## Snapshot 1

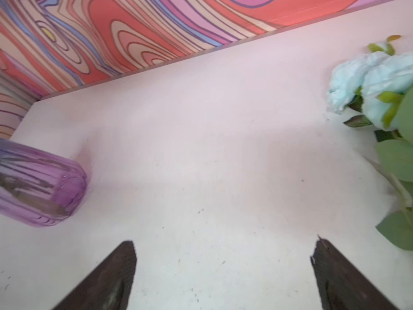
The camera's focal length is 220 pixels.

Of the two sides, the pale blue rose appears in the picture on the right.
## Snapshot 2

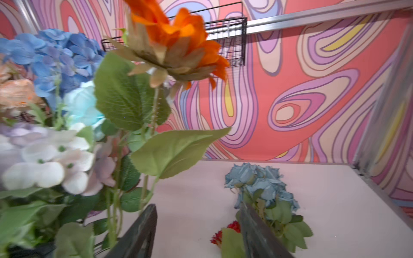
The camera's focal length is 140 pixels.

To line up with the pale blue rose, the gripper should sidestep left.
